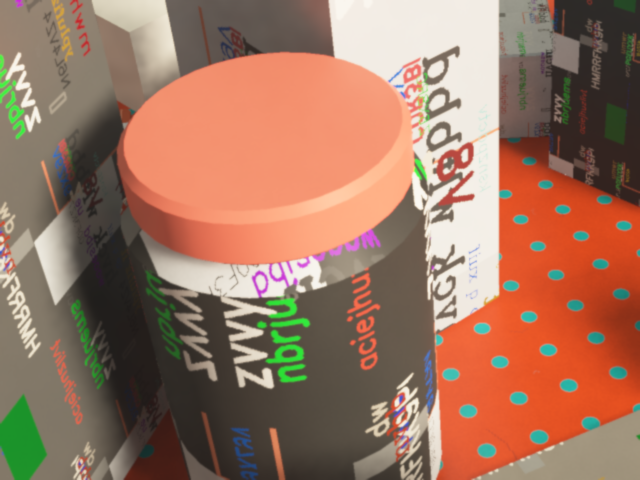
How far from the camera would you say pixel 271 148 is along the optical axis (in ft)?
0.838

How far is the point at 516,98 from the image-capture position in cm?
44.6

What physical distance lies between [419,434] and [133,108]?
10.04 inches

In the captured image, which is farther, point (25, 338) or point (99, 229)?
point (99, 229)

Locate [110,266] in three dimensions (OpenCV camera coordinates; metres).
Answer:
(-0.058, 0.007, 0.314)

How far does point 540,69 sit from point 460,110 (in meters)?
0.120

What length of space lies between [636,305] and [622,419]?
5.2cm

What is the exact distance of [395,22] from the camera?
0.297 m

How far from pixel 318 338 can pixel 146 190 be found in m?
0.051

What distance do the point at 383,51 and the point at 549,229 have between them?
139 mm

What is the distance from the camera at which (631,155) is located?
1.333 ft

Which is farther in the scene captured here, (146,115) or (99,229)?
(99,229)

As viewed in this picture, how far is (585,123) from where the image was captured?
0.414 meters

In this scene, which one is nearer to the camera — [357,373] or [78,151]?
[357,373]

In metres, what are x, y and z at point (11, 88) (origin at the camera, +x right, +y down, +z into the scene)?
(-0.070, -0.035, 0.261)

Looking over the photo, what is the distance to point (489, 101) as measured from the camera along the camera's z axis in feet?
1.100

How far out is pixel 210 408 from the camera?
10.94 inches

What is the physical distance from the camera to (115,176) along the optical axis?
1.014 ft

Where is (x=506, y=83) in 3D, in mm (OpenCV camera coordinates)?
(72, -61, 442)

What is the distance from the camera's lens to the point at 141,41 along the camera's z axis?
476 mm

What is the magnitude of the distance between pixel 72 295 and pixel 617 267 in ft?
0.631
